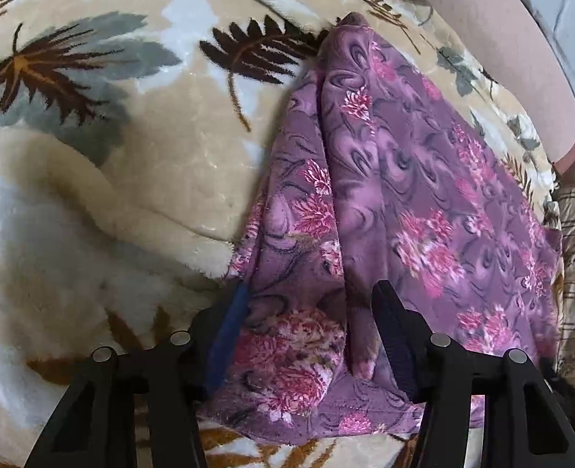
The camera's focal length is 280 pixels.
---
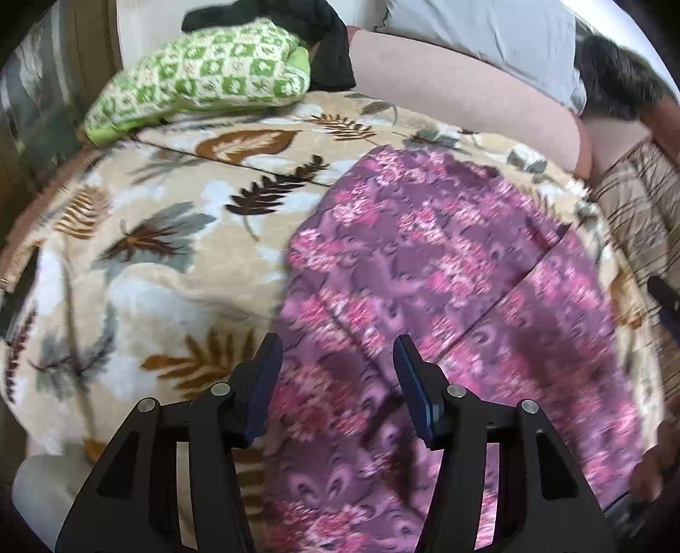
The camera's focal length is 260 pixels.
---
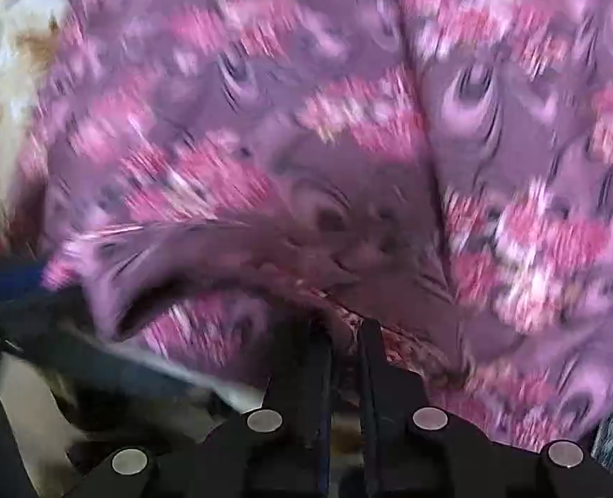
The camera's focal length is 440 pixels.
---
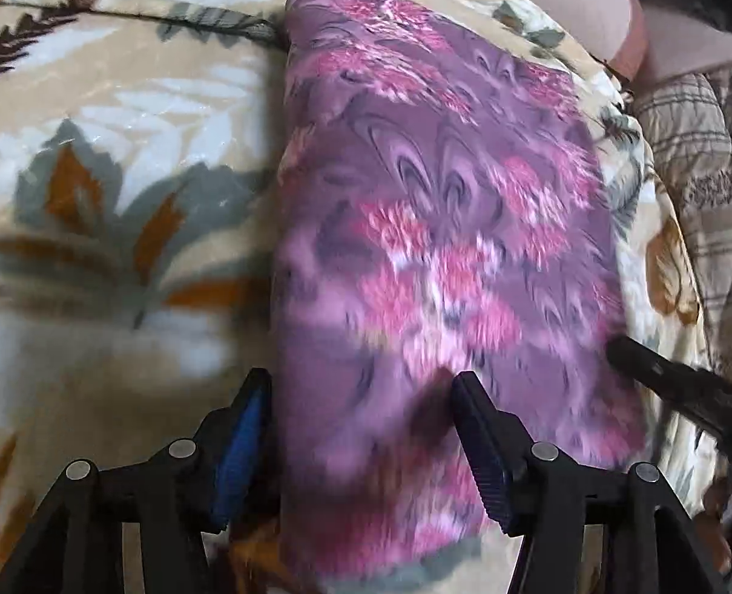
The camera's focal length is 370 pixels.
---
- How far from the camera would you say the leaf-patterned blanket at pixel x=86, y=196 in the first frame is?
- about 90 millimetres
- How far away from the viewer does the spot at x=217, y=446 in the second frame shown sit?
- about 52 millimetres
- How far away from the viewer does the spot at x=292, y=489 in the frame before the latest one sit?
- about 65 millimetres
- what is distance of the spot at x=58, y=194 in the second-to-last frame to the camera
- about 197 millimetres
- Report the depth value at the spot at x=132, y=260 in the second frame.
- about 214 millimetres
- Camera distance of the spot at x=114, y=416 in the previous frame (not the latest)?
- about 569 millimetres
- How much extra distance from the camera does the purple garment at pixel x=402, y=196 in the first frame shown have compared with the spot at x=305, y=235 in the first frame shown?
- about 39 millimetres
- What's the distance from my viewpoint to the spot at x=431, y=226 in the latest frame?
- about 122 millimetres
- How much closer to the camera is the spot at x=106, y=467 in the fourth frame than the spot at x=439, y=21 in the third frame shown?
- 68 millimetres
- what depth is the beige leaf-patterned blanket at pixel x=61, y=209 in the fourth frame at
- about 112 millimetres
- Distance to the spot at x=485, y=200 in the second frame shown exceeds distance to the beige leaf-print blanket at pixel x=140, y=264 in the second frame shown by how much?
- about 123 millimetres
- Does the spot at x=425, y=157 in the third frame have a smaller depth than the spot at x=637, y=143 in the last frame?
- yes
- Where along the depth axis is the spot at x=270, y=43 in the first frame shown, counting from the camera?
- about 164 millimetres
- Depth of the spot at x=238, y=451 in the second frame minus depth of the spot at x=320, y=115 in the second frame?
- about -300 millimetres
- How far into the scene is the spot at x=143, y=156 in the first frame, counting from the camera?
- about 115 millimetres
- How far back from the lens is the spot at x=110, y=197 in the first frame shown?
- about 99 millimetres
